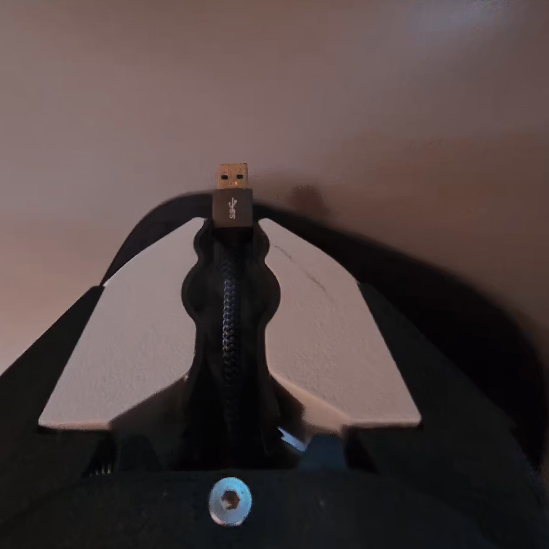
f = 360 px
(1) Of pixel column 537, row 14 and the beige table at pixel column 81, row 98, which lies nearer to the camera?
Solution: pixel column 537, row 14
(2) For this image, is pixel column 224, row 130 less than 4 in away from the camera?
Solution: no
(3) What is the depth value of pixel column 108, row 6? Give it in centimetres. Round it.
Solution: ~23 cm
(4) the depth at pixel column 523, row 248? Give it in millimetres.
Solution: ~162 mm
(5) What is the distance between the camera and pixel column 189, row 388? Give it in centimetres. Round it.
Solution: ~7 cm
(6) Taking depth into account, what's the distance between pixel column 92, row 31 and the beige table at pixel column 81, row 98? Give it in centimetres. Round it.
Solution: ~5 cm
